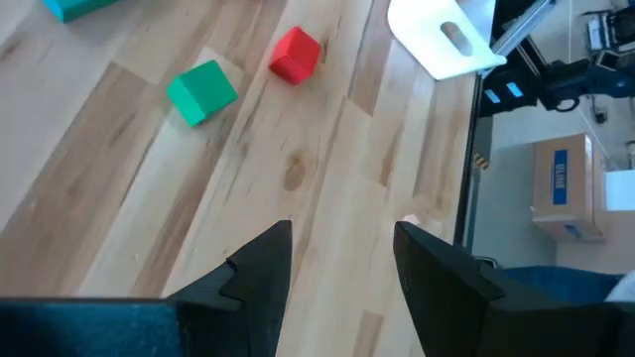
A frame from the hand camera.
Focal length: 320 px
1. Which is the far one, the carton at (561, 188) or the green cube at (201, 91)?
The carton.
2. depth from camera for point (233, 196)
~24.8 centimetres.
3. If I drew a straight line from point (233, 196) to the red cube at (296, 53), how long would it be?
~12.6 centimetres.
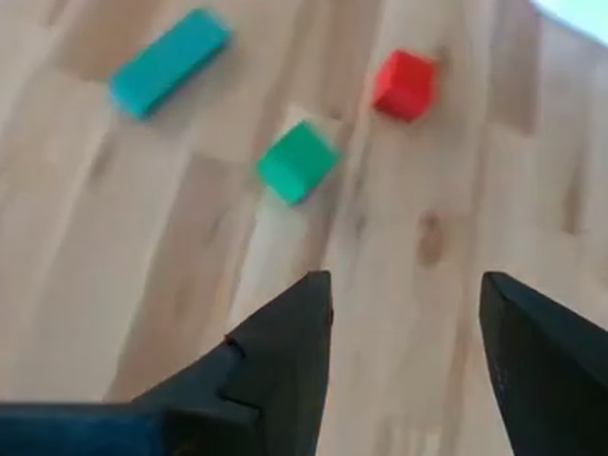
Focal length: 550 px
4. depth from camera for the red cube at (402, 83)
~32.5 centimetres.
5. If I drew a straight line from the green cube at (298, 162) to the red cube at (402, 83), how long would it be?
~8.8 centimetres.
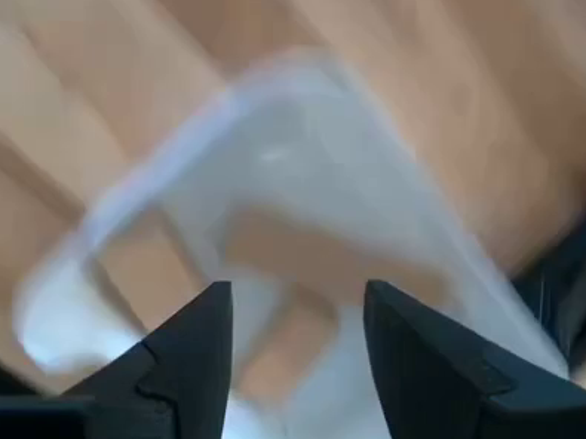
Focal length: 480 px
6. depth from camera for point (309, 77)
~22.7 centimetres.
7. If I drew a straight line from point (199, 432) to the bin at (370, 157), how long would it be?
~19.5 centimetres.
